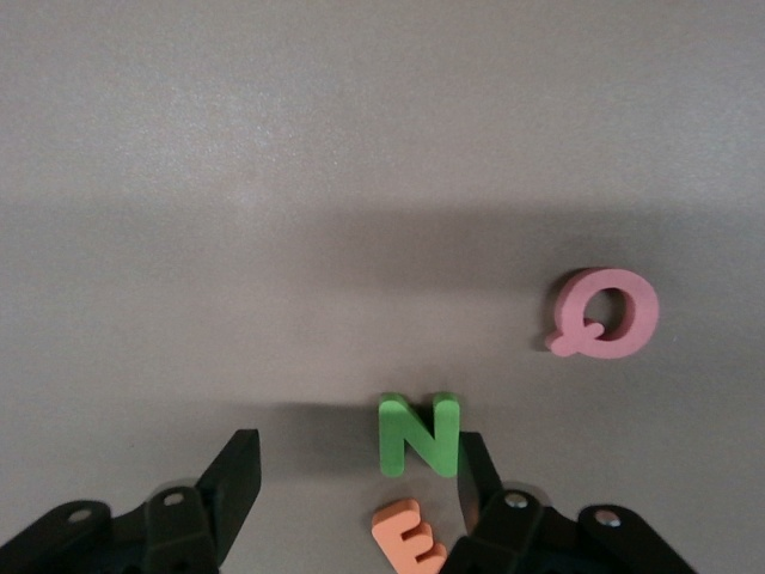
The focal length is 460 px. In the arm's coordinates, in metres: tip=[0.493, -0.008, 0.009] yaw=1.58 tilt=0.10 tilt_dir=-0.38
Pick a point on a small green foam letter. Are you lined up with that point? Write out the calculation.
Small green foam letter: at (402, 427)
Going straight down, the gripper lands at: (361, 443)
Error right in the image ~ 0.016 m
Error up in the image ~ 0.011 m
Image right, in the arm's axes = (cos(yaw), sin(yaw)) = (cos(1.58), sin(1.58)) = (-0.009, 1.000)
Image up, in the arm's axes = (-sin(yaw), cos(yaw)) = (-1.000, -0.009)
Move = error right * image right + error up * image up = 0.016 * (-0.009, 1.000) + 0.011 * (-1.000, -0.009) = (-0.011, 0.016) m
New position = tip + move = (0.493, -0.008) + (-0.011, 0.016) = (0.482, 0.008) m
Length of the move = sqrt((-0.011)**2 + 0.016**2) = 0.019 m
Lined up (within 0.02 m)? 0.019 < 0.02, so yes
